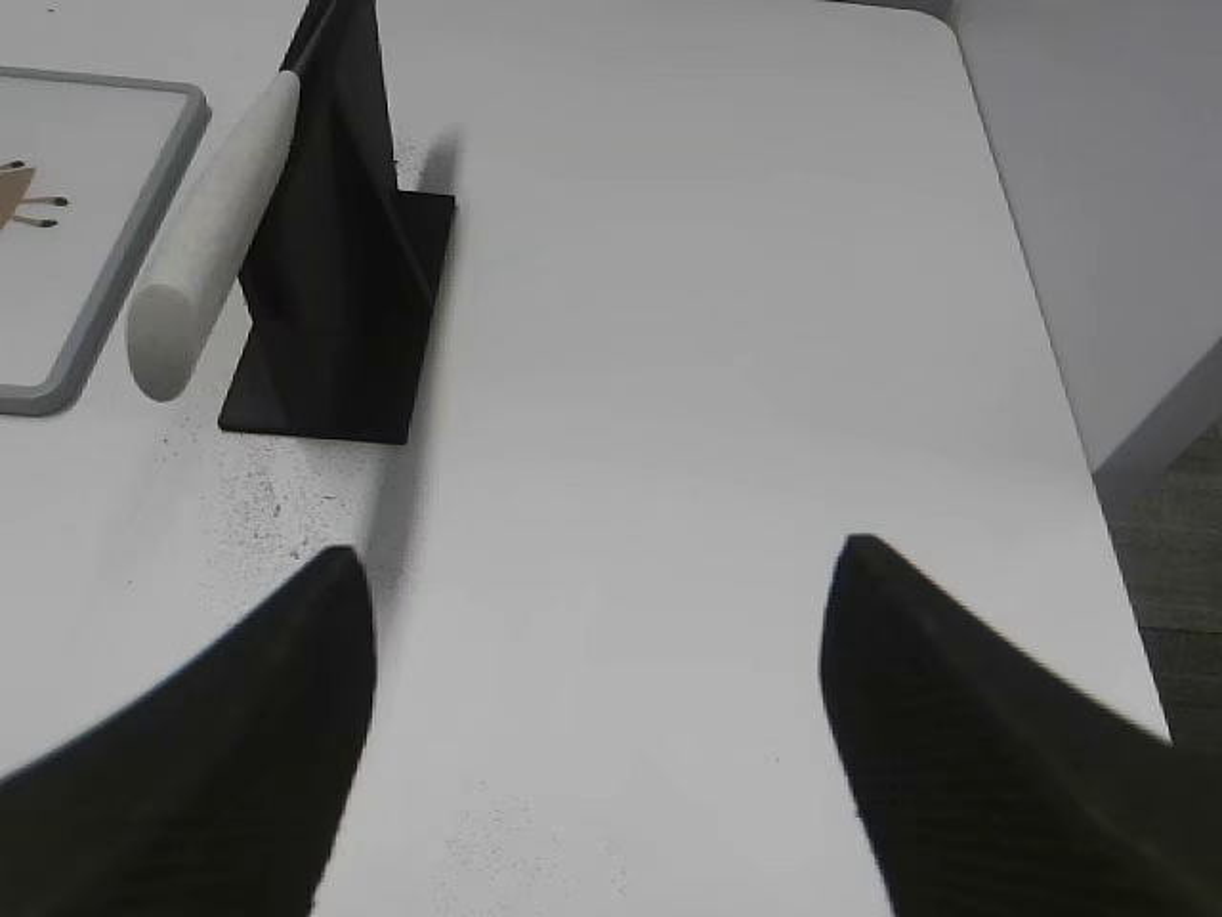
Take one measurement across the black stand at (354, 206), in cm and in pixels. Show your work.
True span ≈ 16.5 cm
Edges: (306, 435), (382, 80)
Span in pixels = √((382 - 306)² + (435 - 80)²) = 363 px
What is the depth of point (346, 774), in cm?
10.7
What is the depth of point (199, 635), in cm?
34.7
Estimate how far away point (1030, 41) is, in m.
0.521
